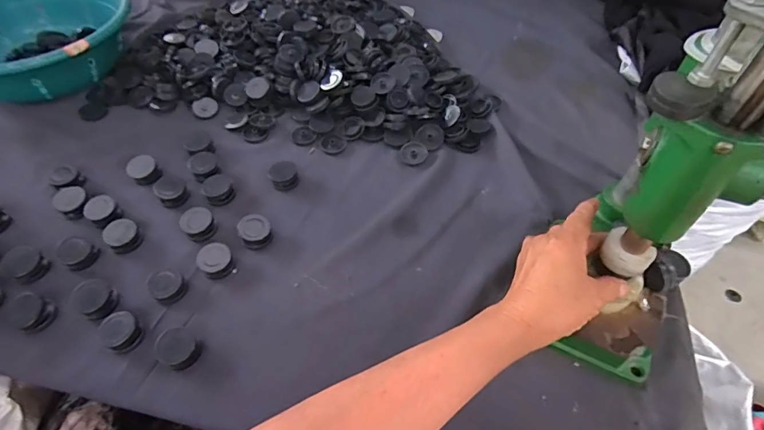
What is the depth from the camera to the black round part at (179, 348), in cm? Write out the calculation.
Opposite edges: (154, 348), (202, 348)
True span across the line of sight ~ 4.3 cm
Span in pixels = 202 - 154 = 48 px
Focal length ~ 450 px
Depth = focal length * true span / span in pixels = 450 * 4.3 / 48 = 40.3 cm
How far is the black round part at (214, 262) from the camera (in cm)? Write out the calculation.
Opposite edges: (195, 261), (233, 261)
True span across the line of sight ~ 3.8 cm
Span in pixels = 233 - 195 = 38 px
Depth = focal length * true span / span in pixels = 450 * 3.8 / 38 = 45.0 cm
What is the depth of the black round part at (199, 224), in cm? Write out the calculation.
Opposite edges: (179, 225), (216, 225)
True span across the line of sight ~ 4.0 cm
Span in pixels = 216 - 179 = 37 px
Depth = focal length * true span / span in pixels = 450 * 4.0 / 37 = 48.6 cm
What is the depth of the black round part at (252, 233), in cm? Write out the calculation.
Opposite edges: (236, 231), (272, 231)
True span across the line of sight ~ 3.8 cm
Span in pixels = 272 - 236 = 36 px
Depth = focal length * true span / span in pixels = 450 * 3.8 / 36 = 47.5 cm
